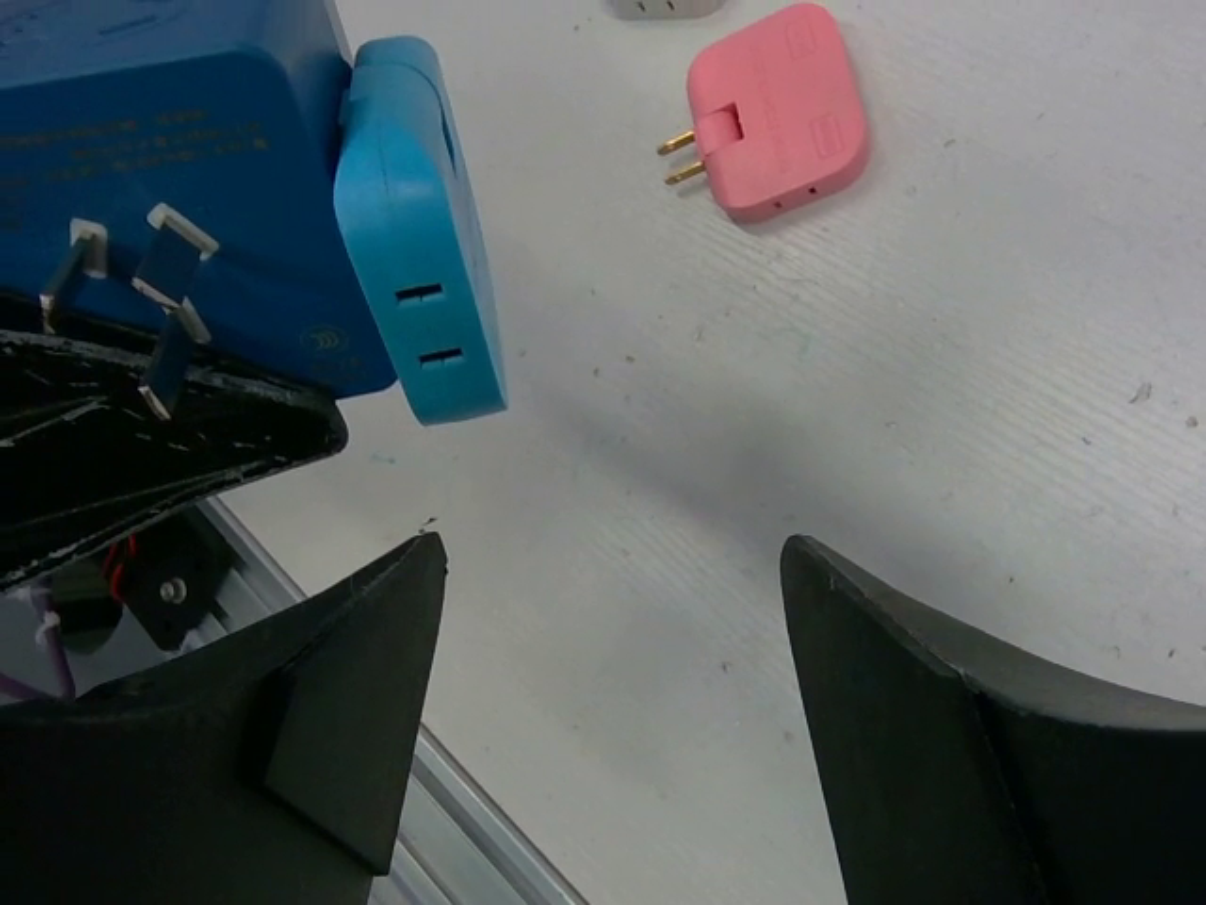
Q: What width must the gripper clear to close on the pink plug? A rough figure will do. Tell me briefly.
A: Looks like 7 centimeters.
Q: Let me know the depth of the pink plug. A rough figure will do. Tell me briefly.
A: Looks like 26 centimeters.
